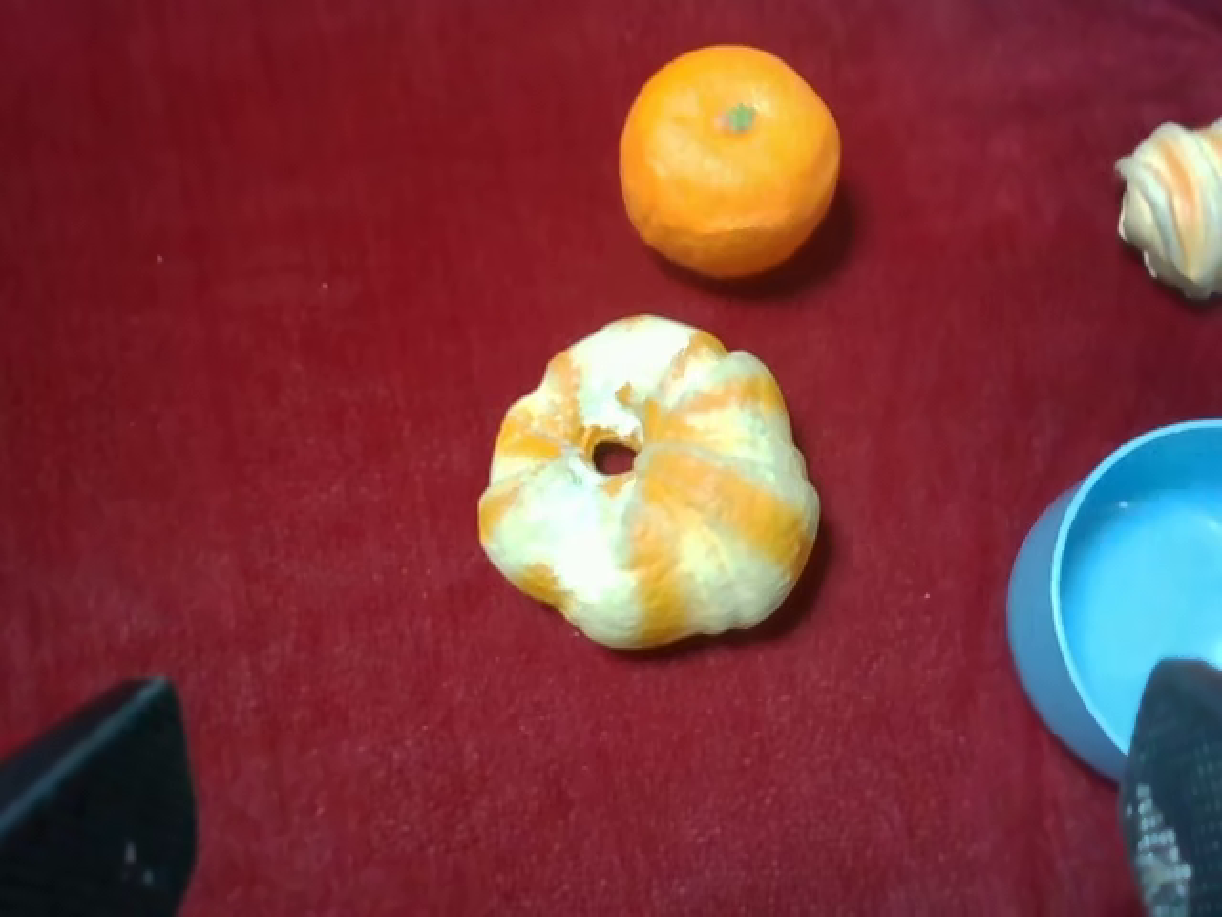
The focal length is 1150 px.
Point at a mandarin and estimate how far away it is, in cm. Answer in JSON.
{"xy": [728, 142], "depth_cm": 36.6}
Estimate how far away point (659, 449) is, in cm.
35.1
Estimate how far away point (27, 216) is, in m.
0.403
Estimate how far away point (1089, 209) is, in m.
0.430
